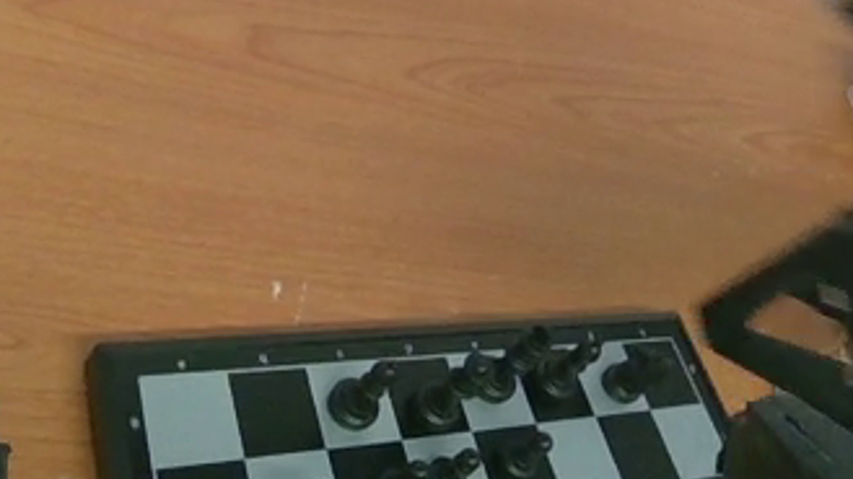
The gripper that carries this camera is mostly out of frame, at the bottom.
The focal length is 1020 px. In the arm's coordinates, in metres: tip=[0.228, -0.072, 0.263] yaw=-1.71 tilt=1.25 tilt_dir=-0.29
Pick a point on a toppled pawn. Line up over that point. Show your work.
Toppled pawn: at (449, 472)
Spot straight below the gripper: below the image
Offset right in the image: about 0.139 m
Offset up in the image: about 0.118 m
Image right, in the arm's axes = (cos(yaw), sin(yaw)) = (cos(-1.71), sin(-1.71)) = (-0.139, -0.990)
Image up, in the arm's axes = (-sin(yaw), cos(yaw)) = (0.990, -0.139)
Move = offset right * image right + offset up * image up = 0.139 * (-0.139, -0.990) + 0.118 * (0.990, -0.139) = (0.097, -0.154) m
Goal = tip + move = (0.228, -0.072) + (0.097, -0.154) = (0.325, -0.226) m
Length of the move = sqrt(0.097^2 + (-0.154)^2) = 0.182 m
Lined up already (within 0.02 m)? 0.182 >= 0.02, so no
